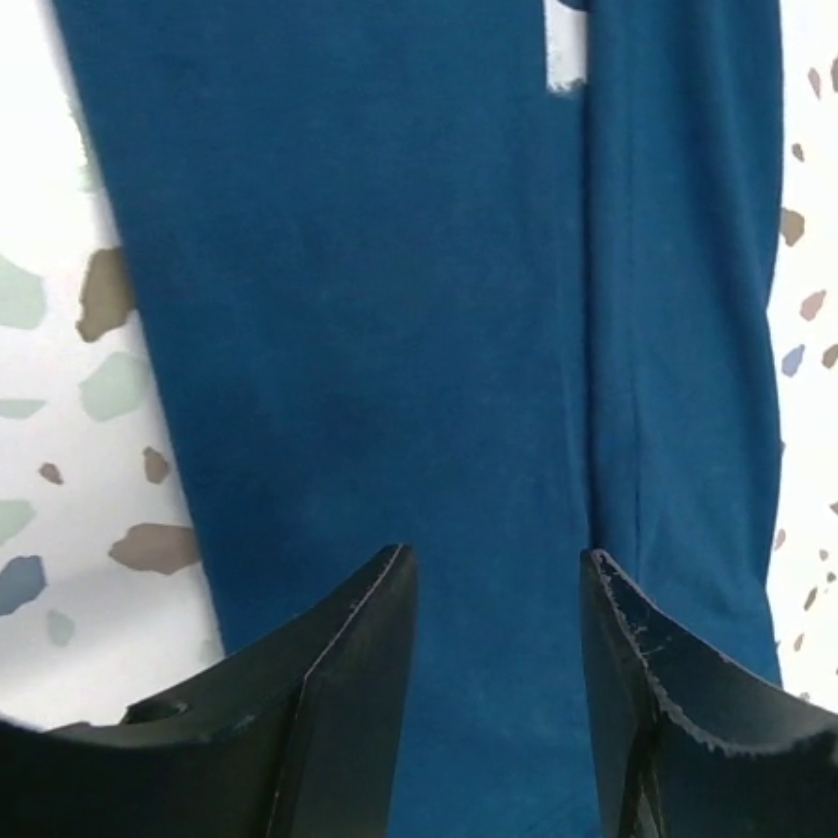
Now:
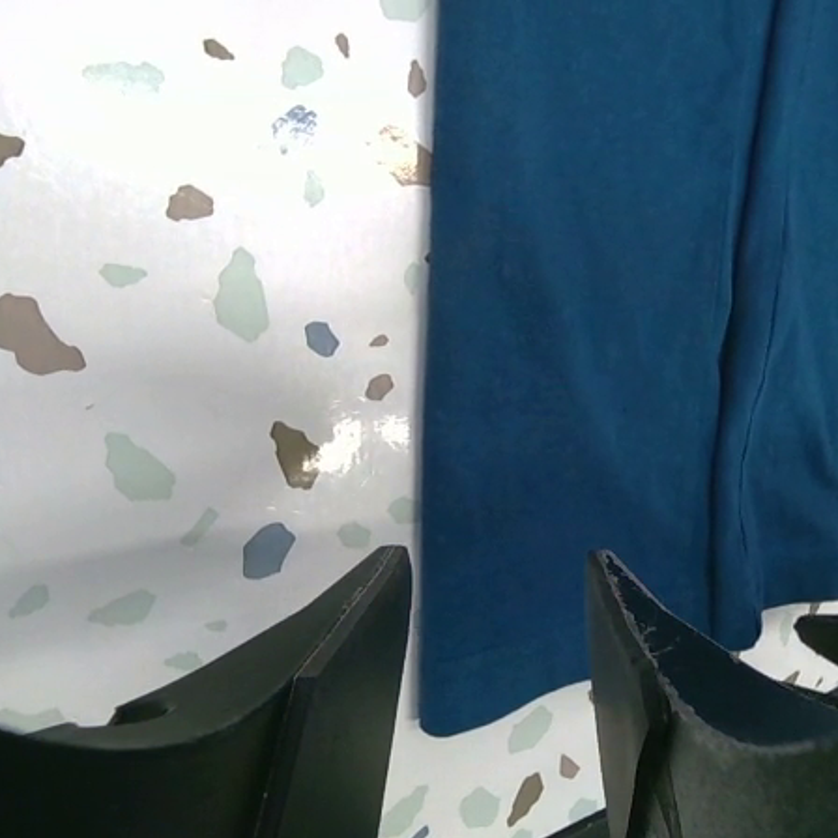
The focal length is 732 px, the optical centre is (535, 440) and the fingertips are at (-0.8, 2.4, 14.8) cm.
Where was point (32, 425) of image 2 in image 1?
out of view
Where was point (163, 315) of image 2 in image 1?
out of view
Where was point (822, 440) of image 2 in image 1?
[721, 587]
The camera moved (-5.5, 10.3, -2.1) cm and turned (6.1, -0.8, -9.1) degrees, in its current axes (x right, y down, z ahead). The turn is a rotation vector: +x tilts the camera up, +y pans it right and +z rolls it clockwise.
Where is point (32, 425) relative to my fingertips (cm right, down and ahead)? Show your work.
In image 1: out of view, so can't triangulate
Depth by eye ≈ 15.3 cm
Right of the camera ≈ -10.7 cm
Down from the camera ≈ -0.3 cm
From the fingertips = (right, down, depth) − fingertips = (-10.7, -0.3, 15.3) − (-0.8, 2.4, 14.8) = (-9.9, -2.7, 0.5) cm
Would the fingertips close on that exact spot? no
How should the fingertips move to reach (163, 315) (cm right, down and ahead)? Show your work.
In image 1: out of view, so can't triangulate
Depth by eye ≈ 16.3 cm
Right of the camera = (x − centre x) × depth / focal length = (163 − 535) × 16.3 / 732 = -8.3 cm
Down from the camera = (y − centre y) × depth / focal length = (315 − 440) × 16.3 / 732 = -2.8 cm
From the fingertips = (right, down, depth) − fingertips = (-8.3, -2.8, 16.3) − (-0.8, 2.4, 14.8) = (-7.5, -5.2, 1.5) cm
Would the fingertips close on that exact spot? no
